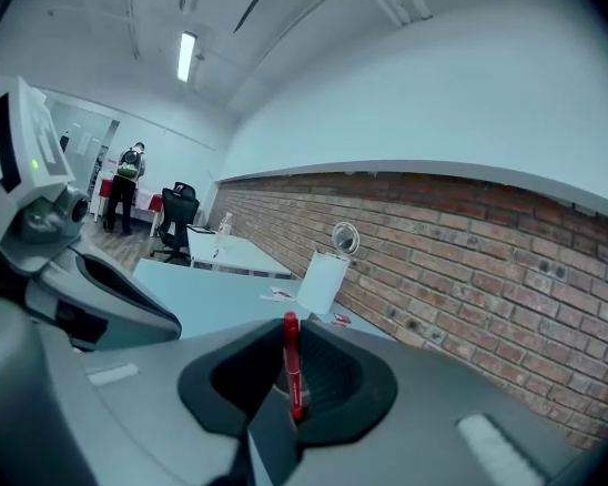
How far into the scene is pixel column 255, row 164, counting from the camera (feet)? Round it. About 5 ft
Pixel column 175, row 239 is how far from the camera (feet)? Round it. About 5 ft
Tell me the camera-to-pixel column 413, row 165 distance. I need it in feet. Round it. About 2 ft
